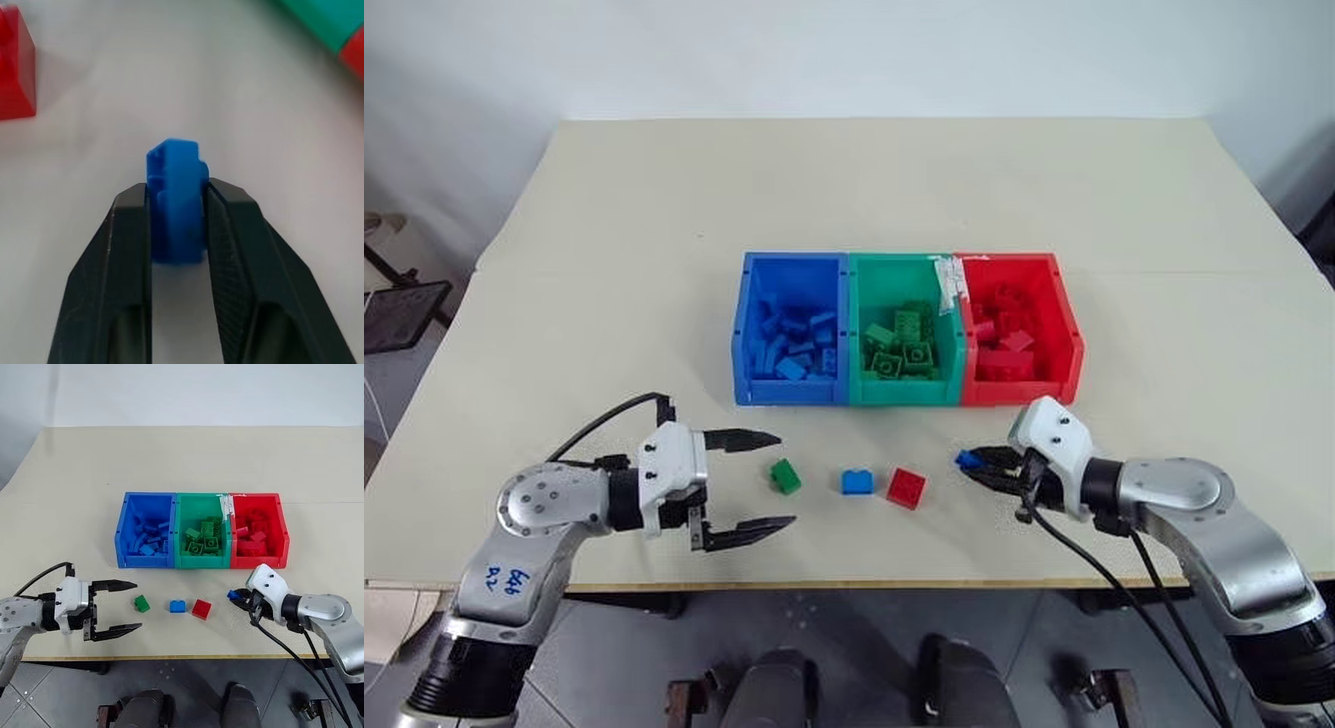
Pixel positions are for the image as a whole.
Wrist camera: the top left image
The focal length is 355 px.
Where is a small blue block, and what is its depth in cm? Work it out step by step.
Location: (174, 196)
Edges: (177, 139), (177, 265)
Span in the image = 265 - 139 = 126 px
Physical span ≈ 3.2 cm
Distance from the camera = focal length · physical span / span in the image = 355 · 3.2 / 126 = 9.0 cm
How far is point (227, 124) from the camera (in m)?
0.12
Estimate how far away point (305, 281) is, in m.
0.06
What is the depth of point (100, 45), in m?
0.13
